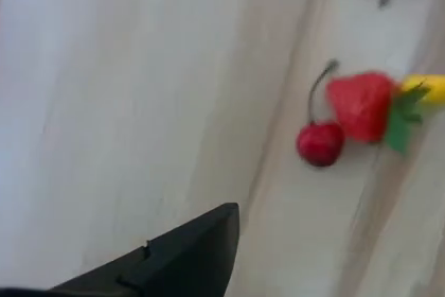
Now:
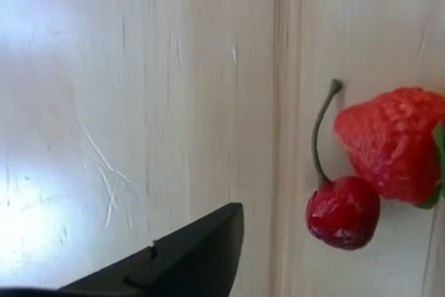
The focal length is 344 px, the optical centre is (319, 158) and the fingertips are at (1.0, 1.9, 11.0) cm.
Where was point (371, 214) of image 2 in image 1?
[337, 147]
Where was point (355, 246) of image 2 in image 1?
[322, 166]
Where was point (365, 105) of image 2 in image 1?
[348, 79]
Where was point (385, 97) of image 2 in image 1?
[362, 76]
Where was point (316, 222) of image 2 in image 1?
[301, 145]
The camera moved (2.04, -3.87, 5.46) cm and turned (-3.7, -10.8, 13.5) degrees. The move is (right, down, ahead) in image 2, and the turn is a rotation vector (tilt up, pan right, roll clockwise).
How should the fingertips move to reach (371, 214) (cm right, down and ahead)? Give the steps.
Match in image 1: (337, 147)
Lens distortion: small
Without the rotation = (337, 147) rotated by (3.7, 10.8, -13.5) degrees = (397, 112)
Shift in y = 112 - 214 = -102 px
Pixels from centre = 112 - 158 = -46 px
Depth = (focal length * move down - pixels from centre * move ahead) / shift = (344 * (-3.87) - (-46) * 5.46) / (-102) = (-1331.28 - (-251.16)) / (-102) = -1080.12 / (-102) = 10.6 cm
Right of the camera = (x - centre x) * depth / focal length = (371 - 319) * 10.6 / 344 = 1.6 cm
Down from the camera = (y - centre y) * depth / focal length = (214 - 158) * 10.6 / 344 = 1.7 cm
From the fingertips = (right, down, depth) - fingertips = (1.6, 1.7, 10.6) - (1.0, 1.9, 11.0) = (0.6, -0.2, -0.4) cm
Between the fingers? yes
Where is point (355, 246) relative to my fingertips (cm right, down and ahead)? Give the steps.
Match in image 1: (322, 166)
Lens distortion: small
Without the rotation = (322, 166) rotated by (3.7, 10.8, -13.5) degrees = (386, 135)
Shift in y = 135 - 246 = -111 px
Pixels from centre = 135 - 158 = -23 px
Depth = (focal length * move down - pixels from centre * move ahead) / shift = (344 * (-3.87) - (-23) * 5.46) / (-111) = (-1331.28 - (-125.58)) / (-111) = -1205.7 / (-111) = 10.9 cm
Right of the camera = (x - centre x) * depth / focal length = (355 - 319) * 10.9 / 344 = 1.1 cm
Down from the camera = (y - centre y) * depth / focal length = (246 - 158) * 10.9 / 344 = 2.8 cm
From the fingertips = (right, down, depth) - fingertips = (1.1, 2.8, 10.9) - (1.0, 1.9, 11.0) = (0.1, 0.9, -0.1) cm
Between the fingers? yes
